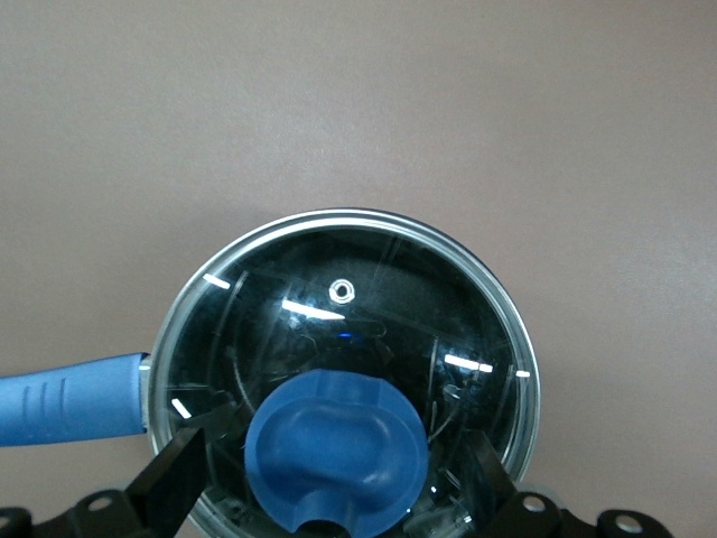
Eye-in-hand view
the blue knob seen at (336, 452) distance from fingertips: 0.024 m.
